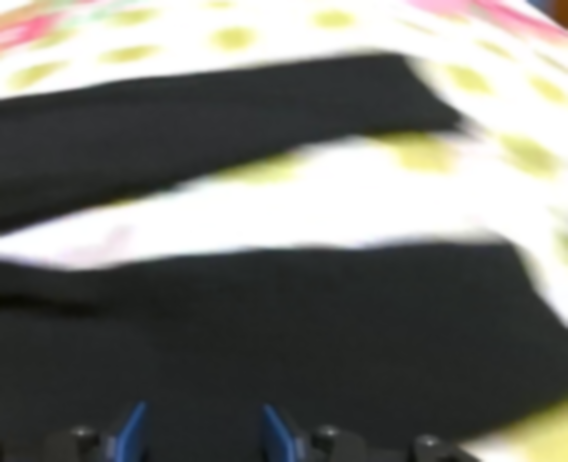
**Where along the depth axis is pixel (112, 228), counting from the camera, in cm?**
about 26.8 centimetres

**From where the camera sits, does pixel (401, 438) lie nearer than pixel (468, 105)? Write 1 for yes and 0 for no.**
1

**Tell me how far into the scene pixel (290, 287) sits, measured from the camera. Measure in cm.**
about 18.8 centimetres

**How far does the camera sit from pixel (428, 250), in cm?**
about 21.5 centimetres

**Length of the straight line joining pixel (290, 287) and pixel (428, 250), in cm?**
about 7.4 centimetres

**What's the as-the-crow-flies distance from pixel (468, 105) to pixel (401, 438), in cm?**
about 31.8 centimetres

